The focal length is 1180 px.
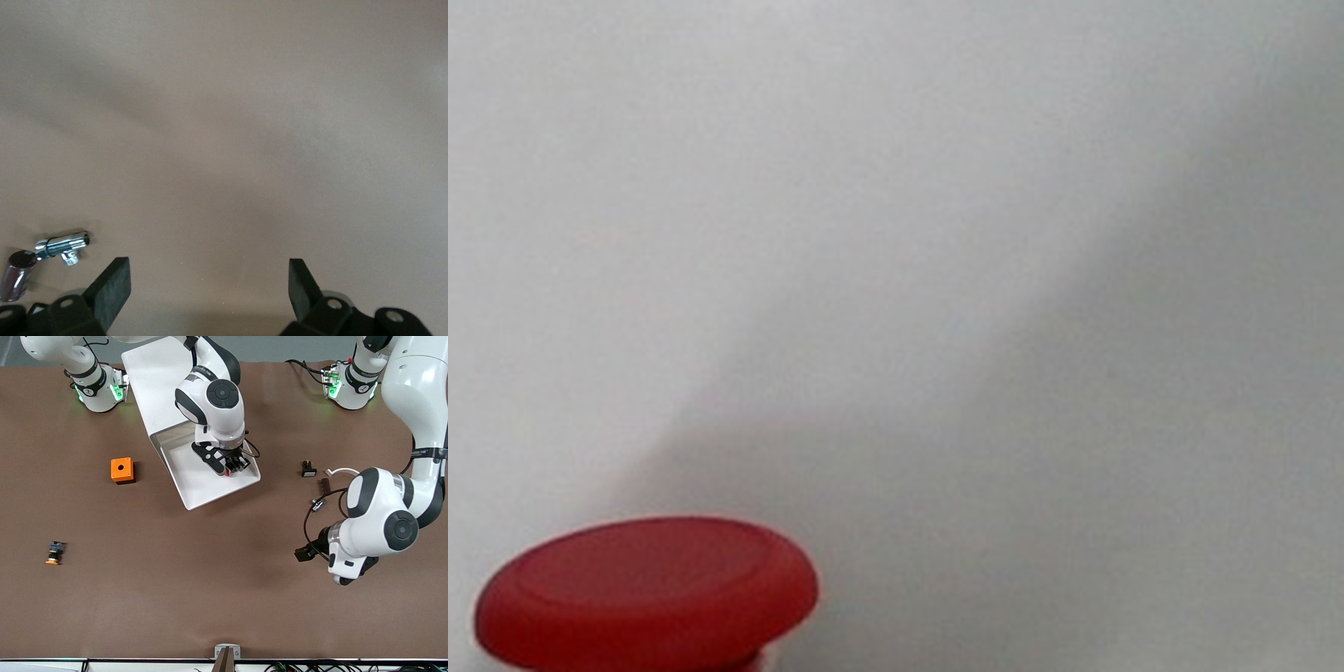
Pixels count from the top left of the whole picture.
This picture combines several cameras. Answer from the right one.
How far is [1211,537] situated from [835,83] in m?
0.082

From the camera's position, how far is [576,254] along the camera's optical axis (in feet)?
0.520

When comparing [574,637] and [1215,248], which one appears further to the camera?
[1215,248]

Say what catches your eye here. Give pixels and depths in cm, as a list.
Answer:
- button [647,615]: 12.2 cm
- drawer floor [1160,281]: 16.5 cm

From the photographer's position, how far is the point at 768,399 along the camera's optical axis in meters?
0.163

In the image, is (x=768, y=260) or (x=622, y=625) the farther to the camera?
(x=768, y=260)

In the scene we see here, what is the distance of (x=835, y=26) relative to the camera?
0.518ft

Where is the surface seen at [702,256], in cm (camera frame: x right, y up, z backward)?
(-2.7, 1.1, -16.0)

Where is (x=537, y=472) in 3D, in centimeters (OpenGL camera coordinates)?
(-5.1, -1.9, -16.2)

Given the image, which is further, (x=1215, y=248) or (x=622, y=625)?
(x=1215, y=248)

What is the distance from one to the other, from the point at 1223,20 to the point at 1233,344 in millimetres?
43

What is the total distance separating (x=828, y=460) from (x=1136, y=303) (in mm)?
47

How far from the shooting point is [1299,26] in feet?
0.533

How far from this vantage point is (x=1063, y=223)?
6.44 inches

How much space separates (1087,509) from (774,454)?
45mm

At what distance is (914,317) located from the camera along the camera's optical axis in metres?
0.164

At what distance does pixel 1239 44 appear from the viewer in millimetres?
162

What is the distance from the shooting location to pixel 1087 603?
170 millimetres
